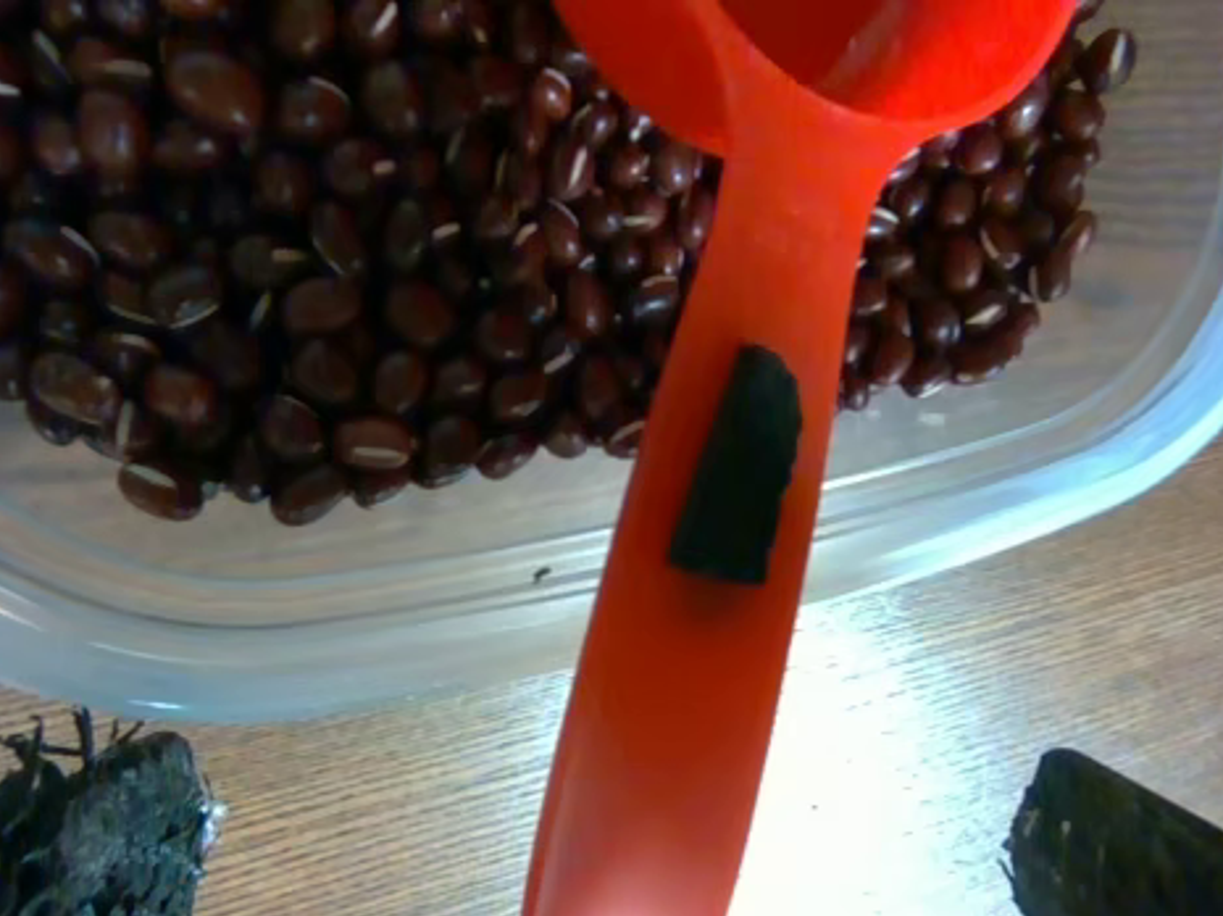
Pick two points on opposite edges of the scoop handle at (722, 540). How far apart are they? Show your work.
True size: about 1.6 cm
Edges: (620, 516), (807, 561)
Apparent size = sqrt((807 - 620)^2 + (561 - 516)^2) = 192 px
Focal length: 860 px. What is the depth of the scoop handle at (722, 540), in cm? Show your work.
Depth = focal length * true size / apparent size = 860 * 1.6 / 192 = 7.2 cm
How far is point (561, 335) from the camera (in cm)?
9.9
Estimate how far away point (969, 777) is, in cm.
21.5
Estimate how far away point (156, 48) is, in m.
0.077
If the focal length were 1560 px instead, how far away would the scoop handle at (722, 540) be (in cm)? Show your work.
Depth = focal length * true size / apparent size = 1560 * 1.6 / 192 = 13.0 cm
